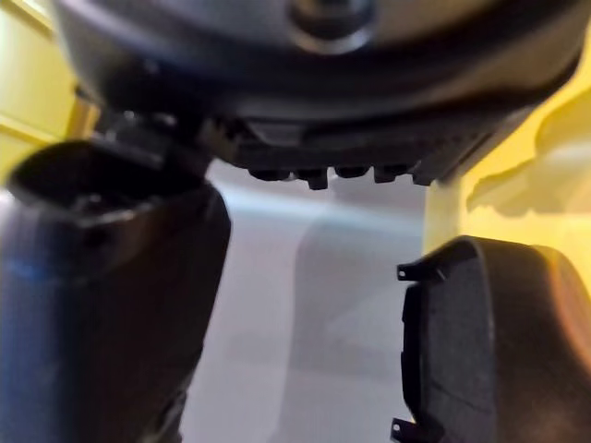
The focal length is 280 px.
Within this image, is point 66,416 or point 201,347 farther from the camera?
point 201,347

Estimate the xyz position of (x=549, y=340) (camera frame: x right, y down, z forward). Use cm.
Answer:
(11.4, 5.2, 12.7)

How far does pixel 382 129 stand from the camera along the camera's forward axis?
0.189 ft

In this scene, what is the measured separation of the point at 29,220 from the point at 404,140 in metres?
0.068

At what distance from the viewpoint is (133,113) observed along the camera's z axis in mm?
50

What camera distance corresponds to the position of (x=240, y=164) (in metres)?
0.077

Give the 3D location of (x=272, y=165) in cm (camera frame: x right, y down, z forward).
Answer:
(-0.8, -1.7, 7.8)

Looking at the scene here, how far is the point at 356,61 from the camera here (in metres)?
0.041

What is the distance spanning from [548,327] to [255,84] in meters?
0.164

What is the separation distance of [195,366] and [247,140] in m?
0.076

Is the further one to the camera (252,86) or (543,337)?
(543,337)

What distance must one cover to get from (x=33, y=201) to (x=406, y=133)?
6.3cm

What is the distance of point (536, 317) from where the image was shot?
0.132 meters

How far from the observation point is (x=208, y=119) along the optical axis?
2.16 inches

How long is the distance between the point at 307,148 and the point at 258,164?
1.5 cm

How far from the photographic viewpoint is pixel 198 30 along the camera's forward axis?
4.1 cm

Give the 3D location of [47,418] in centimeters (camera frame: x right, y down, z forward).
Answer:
(-4.0, 3.0, 4.3)

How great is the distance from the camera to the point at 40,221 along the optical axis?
0.037 metres

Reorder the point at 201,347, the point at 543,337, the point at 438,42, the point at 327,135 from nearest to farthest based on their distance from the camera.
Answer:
the point at 438,42
the point at 327,135
the point at 201,347
the point at 543,337

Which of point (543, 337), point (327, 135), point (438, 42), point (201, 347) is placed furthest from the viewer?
point (543, 337)

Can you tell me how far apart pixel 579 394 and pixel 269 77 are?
6.67 inches

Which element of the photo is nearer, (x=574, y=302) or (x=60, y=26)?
(x=60, y=26)

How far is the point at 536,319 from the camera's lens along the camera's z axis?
13.2 cm
